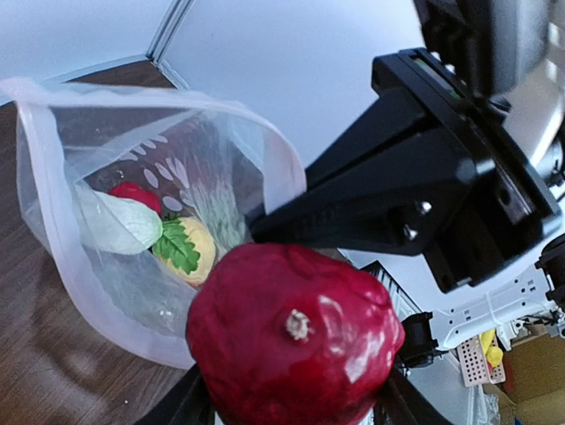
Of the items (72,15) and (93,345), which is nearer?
(93,345)

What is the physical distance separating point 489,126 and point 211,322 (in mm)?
115

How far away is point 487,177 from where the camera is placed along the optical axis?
8.8cm

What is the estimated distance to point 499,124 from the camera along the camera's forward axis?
0.297 feet

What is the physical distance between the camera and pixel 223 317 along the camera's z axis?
0.071m

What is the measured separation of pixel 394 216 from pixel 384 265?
0.588 m

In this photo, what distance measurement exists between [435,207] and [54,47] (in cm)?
55.6

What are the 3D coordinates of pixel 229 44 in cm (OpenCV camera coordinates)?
(-10.8, -33.3, 52.8)

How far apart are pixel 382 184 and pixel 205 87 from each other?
0.601 metres

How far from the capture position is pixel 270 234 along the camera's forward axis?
0.107 meters

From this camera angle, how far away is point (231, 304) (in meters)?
0.072

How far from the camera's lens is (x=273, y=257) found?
3.24 inches

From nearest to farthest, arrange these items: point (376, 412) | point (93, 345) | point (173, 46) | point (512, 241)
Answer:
point (376, 412) < point (512, 241) < point (93, 345) < point (173, 46)

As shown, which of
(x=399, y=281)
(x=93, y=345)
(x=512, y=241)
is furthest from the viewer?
(x=399, y=281)

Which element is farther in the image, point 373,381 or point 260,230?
point 260,230

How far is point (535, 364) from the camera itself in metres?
1.654

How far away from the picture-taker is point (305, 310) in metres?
0.065

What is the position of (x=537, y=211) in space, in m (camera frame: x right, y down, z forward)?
(0.085, -0.001, 0.075)

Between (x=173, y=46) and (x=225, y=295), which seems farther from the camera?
(x=173, y=46)

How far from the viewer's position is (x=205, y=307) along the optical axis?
0.077 metres

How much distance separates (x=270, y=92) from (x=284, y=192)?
50.1cm

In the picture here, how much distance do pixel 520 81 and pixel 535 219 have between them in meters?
0.048

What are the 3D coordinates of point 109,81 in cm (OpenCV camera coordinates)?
(-31.6, -24.1, 45.2)
